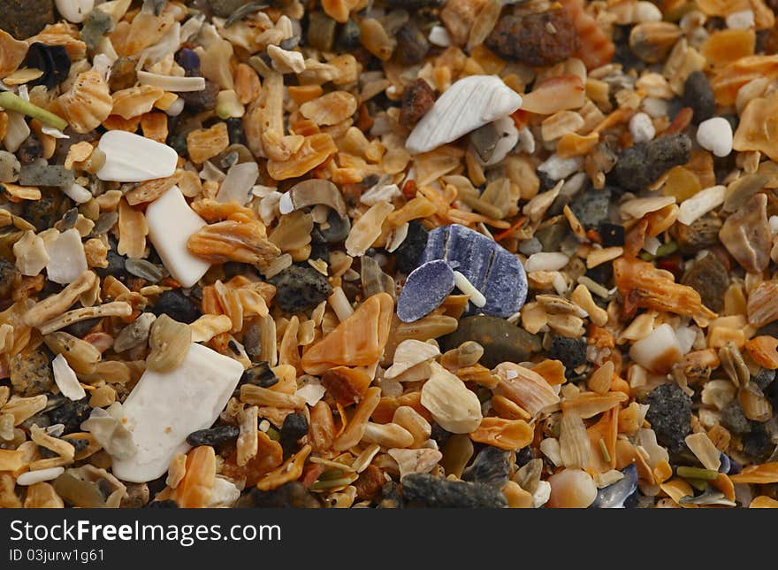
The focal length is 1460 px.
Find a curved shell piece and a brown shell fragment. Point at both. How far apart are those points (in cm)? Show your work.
Curved shell piece: at (463, 111), depth: about 12.7 cm
Brown shell fragment: at (656, 290), depth: about 12.5 cm
Difference across the image: about 2.3 cm
Depth difference = 12.7 - 12.5 = 0.2 cm
Straight-line distance = sqrt(difference across the image^2 + depth difference^2) = sqrt(2.3^2 + 0.2^2) = 2.3 cm
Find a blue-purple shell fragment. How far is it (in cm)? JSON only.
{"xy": [481, 266], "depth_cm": 12.3}
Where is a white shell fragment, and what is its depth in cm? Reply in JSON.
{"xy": [175, 410], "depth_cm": 11.6}
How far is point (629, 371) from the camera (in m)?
0.125
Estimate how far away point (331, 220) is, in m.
0.124
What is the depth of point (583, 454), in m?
0.120
